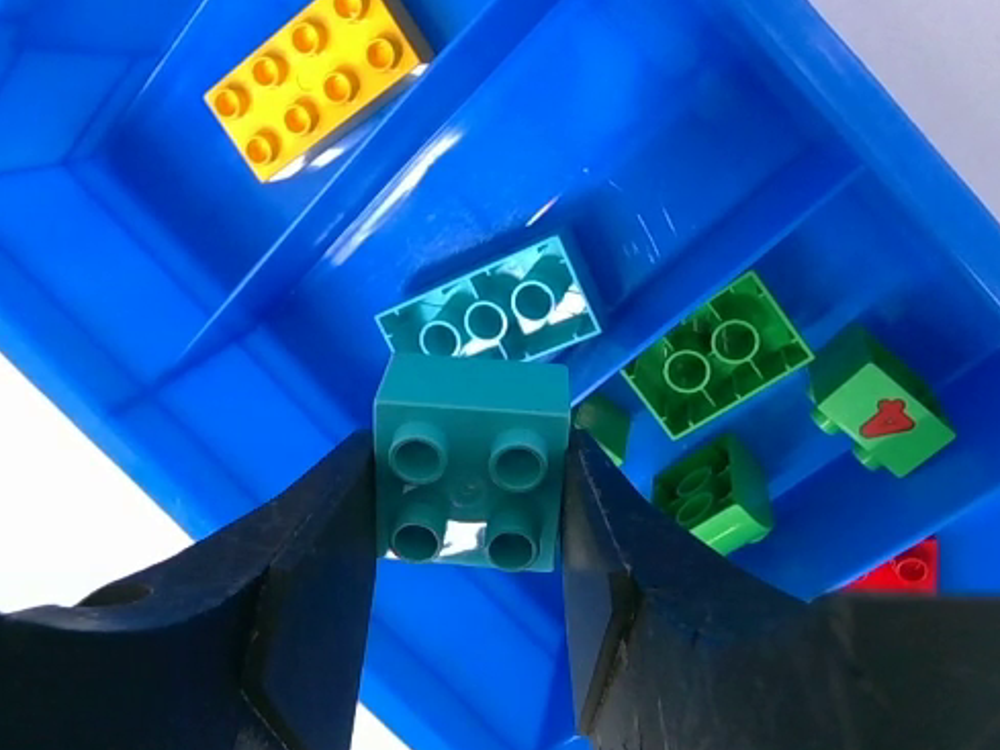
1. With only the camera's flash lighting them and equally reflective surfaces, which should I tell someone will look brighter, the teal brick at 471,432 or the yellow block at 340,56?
the teal brick
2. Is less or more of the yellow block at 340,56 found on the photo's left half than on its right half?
more
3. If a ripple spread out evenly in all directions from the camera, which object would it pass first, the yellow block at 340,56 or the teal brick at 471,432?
the teal brick
